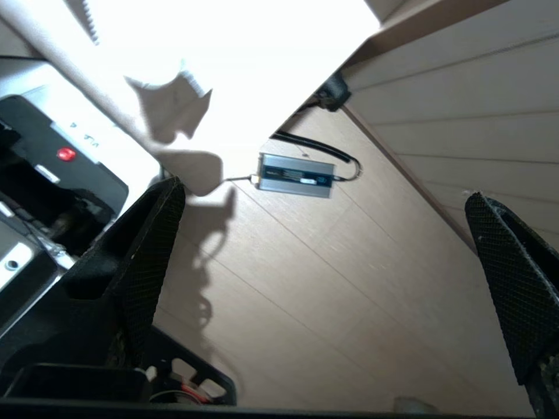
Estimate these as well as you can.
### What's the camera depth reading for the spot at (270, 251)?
~114cm.

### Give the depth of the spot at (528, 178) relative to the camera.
~70cm.

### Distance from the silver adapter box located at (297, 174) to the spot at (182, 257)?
~41cm.

